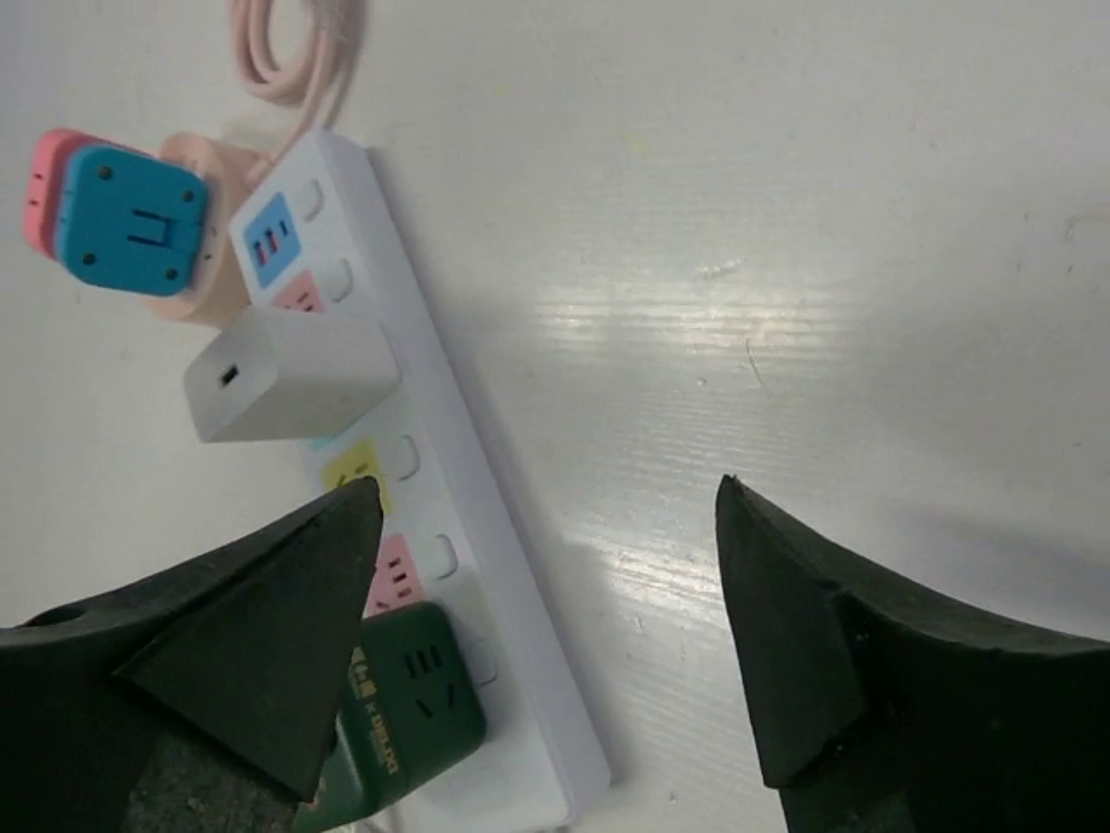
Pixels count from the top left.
<question>With axes x right, y down, z forward, give the vector in millimetres that goes from the camera to the white plug.</question>
<answer>(-94, -13, 227)</answer>
<question>Please provide the camera-relative position of the dark green cube adapter as an (x, y, z) triple in millimetres, using the convention x right, y down, z forward.</question>
<answer>(-52, 101, 223)</answer>
<question>pos of the white power strip relative to cam, x right, y down, z forward, in millimetres</question>
<answer>(-97, -64, 286)</answer>
